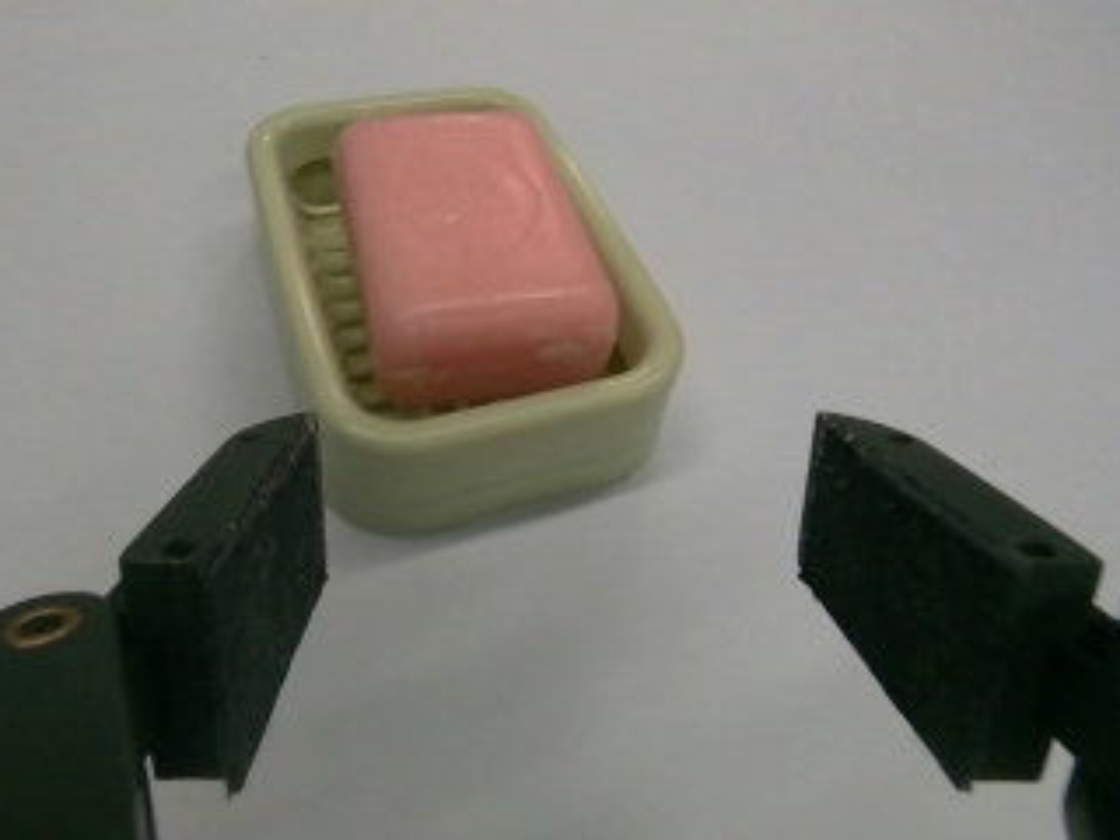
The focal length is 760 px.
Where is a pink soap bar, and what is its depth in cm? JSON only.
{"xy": [484, 285], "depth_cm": 15.9}
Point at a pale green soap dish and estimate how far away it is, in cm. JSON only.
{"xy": [428, 470], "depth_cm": 15.6}
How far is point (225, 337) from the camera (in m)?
0.203
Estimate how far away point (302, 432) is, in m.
0.094
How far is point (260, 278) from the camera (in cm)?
21.6
